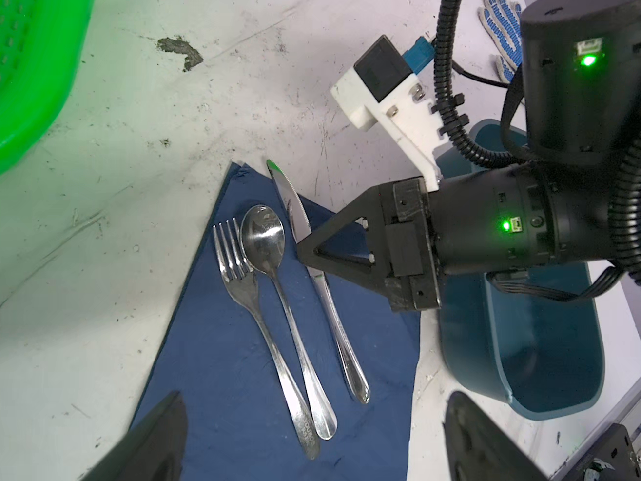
Q: Reading the picture downward from its upper edge, which comes last, the knife near 291,200 or the fork near 239,277?
1: the knife
2: the fork
A: 2
Q: Which has less clearance from the photo's top edge, the fork near 239,277 or the knife near 291,200?
1: the fork
2: the knife
A: 2
